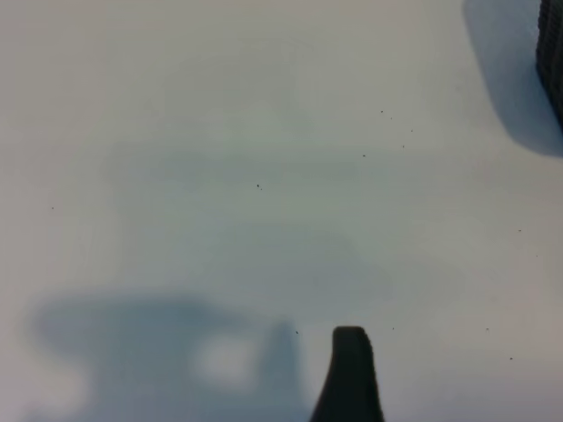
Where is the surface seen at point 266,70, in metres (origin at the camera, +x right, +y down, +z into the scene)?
(-0.013, -0.118, 0.393)

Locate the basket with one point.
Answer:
(556, 67)

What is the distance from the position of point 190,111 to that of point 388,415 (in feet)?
0.841

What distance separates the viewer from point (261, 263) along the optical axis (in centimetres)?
31.3

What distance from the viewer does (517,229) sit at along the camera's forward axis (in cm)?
32.7

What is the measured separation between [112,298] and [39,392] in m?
0.063

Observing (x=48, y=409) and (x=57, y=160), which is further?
(x=57, y=160)

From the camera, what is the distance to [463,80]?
39.1 centimetres

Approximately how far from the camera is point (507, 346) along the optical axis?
29.0 cm

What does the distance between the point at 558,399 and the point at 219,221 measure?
23.4cm

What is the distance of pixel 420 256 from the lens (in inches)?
12.47

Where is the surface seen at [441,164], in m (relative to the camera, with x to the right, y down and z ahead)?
(0.120, -0.035, 0.351)

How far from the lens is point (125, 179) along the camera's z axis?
1.119 feet

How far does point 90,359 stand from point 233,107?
0.678ft

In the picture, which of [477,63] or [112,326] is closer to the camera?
[112,326]

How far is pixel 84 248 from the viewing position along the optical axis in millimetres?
315

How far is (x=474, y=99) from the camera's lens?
0.381 m
